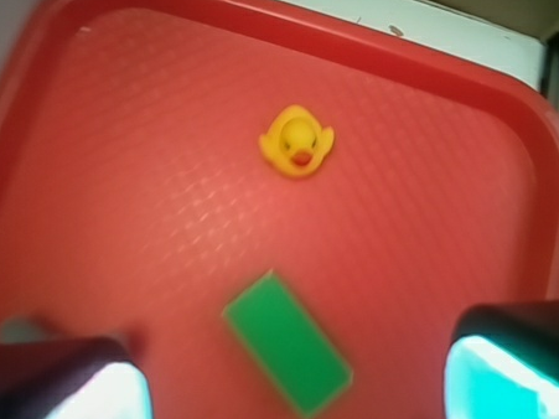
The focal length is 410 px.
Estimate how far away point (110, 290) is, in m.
0.193
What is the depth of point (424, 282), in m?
0.211
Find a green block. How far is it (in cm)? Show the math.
Position in the image: (279, 334)
Opposite edges: (245, 291), (332, 399)
Span in the image = √((332 - 245)² + (399 - 291)²) = 139 px
Actual span ≈ 6.6 cm
Depth = focal length × actual span / span in the image = 410 × 6.6 / 139 = 19.5 cm
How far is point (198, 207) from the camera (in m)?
0.203
